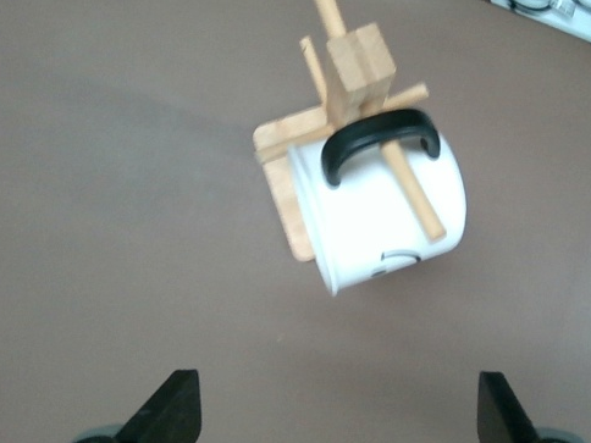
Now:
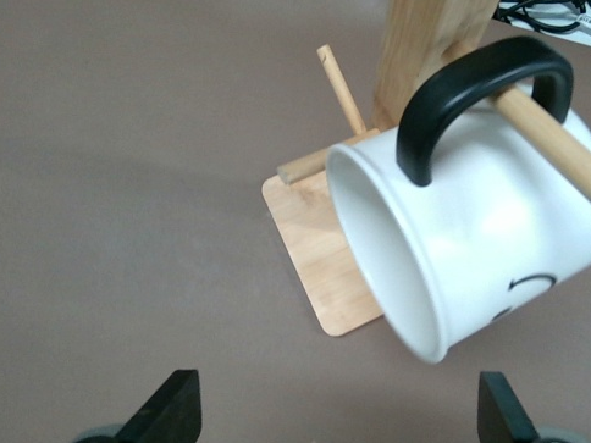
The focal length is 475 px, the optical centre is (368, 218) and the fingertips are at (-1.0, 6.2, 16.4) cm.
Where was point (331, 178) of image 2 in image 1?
[290, 164]
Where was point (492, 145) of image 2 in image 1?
[384, 167]
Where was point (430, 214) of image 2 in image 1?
[336, 206]
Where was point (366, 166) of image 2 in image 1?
[300, 169]
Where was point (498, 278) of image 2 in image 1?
[375, 252]
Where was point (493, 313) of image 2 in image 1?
[372, 272]
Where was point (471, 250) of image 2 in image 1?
[359, 232]
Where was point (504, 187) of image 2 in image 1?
[386, 197]
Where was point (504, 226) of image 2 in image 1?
[383, 221]
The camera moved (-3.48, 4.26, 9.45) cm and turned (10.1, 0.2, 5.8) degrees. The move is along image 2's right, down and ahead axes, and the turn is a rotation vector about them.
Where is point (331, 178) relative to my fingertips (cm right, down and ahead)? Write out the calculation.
Match in image 1: (290, 164)
Lens distortion: small
Corrected for the turn = (290, 164) rotated by (-10.1, -0.2, -5.8) degrees = (288, 256)
Disparity in y = 256 - 178 = 78 px
Pixels from centre = 256 - 218 = 38 px
Depth = (focal length * move down - pixels from centre * move ahead) / disparity = (475 * 4.26 - 38 * 9.45) / 78 = (2023.5 - 359.1) / 78 = 1664.4 / 78 = 21.3 cm
Right of the camera = (x - centre x) * depth / focal length = (331 - 368) * 21.3 / 475 = -1.7 cm
Down from the camera = (y - centre y) * depth / focal length = (178 - 218) * 21.3 / 475 = -1.8 cm
From the fingertips = (right, down, depth) - fingertips = (-1.7, -1.8, 21.3) - (-1.0, 6.2, 16.4) = (-0.7, -8.0, 4.9) cm
Is that point where the fingertips would close? no
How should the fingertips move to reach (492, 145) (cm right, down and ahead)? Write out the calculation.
Match in image 1: (384, 167)
Lens distortion: small
Corrected for the turn = (384, 167) rotated by (-10.1, -0.2, -5.8) degrees = (381, 250)
Disparity in x = 381 - 492 = -111 px
Pixels from centre = 381 - 368 = 13 px
Depth = (focal length * move right - pixels from centre * move ahead) / disparity = (475 * (-3.48) - 13 * 9.45) / (-111) = (-1653 - 122.85) / (-111) = -1775.85 / (-111) = 16.0 cm
Right of the camera = (x - centre x) * depth / focal length = (492 - 368) * 16.0 / 475 = 4.2 cm
Down from the camera = (y - centre y) * depth / focal length = (145 - 218) * 16.0 / 475 = -2.5 cm
From the fingertips = (right, down, depth) - fingertips = (4.2, -2.5, 16.0) - (-1.0, 6.2, 16.4) = (5.2, -8.7, -0.4) cm
Is that point where the fingertips would close? no
